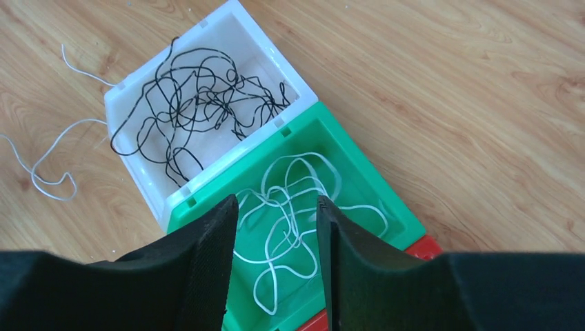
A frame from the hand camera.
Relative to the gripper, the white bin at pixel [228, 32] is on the left.
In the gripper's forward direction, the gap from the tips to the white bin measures 17.4 cm.
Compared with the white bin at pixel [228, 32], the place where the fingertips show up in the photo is lower.
